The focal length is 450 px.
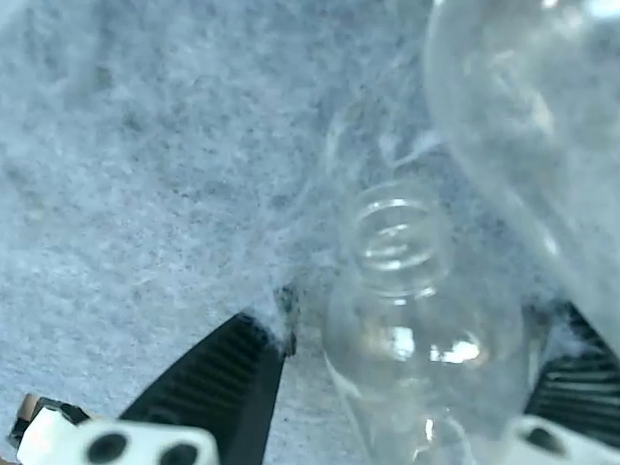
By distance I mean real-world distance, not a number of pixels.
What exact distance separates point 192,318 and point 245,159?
2.71 inches

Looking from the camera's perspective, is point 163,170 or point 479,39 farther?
point 163,170

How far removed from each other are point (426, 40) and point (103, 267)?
0.388ft

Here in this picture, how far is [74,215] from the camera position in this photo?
134 millimetres

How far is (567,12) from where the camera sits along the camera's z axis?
0.236 feet

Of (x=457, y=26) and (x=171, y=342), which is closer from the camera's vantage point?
(x=457, y=26)

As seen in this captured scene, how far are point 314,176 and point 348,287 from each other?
0.03 metres

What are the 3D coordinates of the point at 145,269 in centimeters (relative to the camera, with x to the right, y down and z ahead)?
(-5.1, 1.1, 14.1)

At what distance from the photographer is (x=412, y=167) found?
0.10 m

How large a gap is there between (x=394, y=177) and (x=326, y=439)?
4.88 inches

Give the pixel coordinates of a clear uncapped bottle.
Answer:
[406,324]

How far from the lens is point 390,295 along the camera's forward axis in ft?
0.37

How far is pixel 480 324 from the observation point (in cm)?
11.0

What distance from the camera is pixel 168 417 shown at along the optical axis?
8.4 centimetres

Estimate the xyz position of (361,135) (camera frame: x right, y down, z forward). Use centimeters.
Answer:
(1.1, -2.0, 9.4)

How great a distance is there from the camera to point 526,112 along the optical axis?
8.1cm

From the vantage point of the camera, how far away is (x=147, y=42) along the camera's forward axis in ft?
0.31
